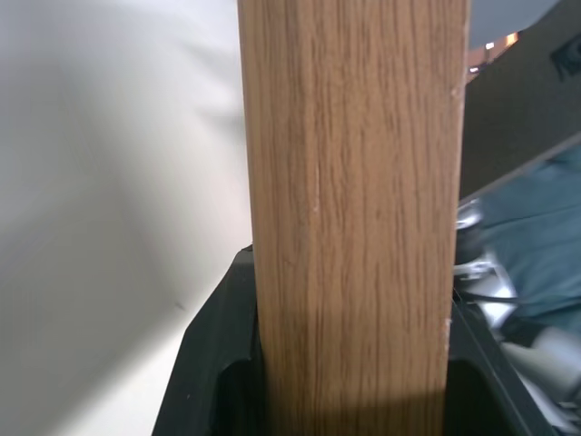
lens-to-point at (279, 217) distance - 2.2 inches.
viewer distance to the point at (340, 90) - 2.0 inches.
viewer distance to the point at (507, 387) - 2.2 inches.
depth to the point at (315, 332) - 2.2 inches.
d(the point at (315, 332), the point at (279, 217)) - 0.7 inches.
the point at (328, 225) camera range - 2.1 inches.
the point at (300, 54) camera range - 2.0 inches.
